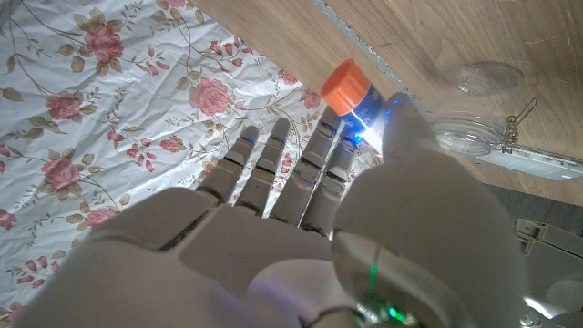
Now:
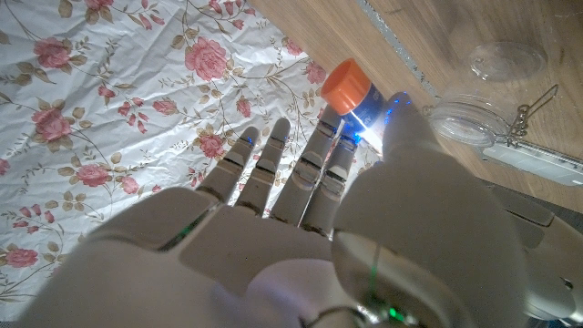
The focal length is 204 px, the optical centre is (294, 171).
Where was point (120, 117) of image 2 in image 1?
[129, 158]
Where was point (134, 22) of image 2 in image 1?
[141, 70]
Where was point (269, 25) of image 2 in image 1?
[265, 60]
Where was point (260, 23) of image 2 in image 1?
[257, 59]
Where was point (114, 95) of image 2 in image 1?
[122, 138]
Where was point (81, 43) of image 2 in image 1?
[92, 93]
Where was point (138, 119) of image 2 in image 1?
[146, 159]
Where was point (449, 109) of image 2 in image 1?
[445, 125]
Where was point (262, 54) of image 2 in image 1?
[261, 87]
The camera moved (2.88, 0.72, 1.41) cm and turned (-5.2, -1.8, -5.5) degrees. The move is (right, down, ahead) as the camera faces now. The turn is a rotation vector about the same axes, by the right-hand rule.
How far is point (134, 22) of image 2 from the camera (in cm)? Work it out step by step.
In image 1: (141, 70)
Lens distortion: small, but non-square pixels can throw off triangulation
Depth ≈ 38.0 cm
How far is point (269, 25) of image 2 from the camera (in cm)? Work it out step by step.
In image 1: (265, 60)
Lens distortion: small, but non-square pixels can throw off triangulation
Depth ≈ 46.6 cm
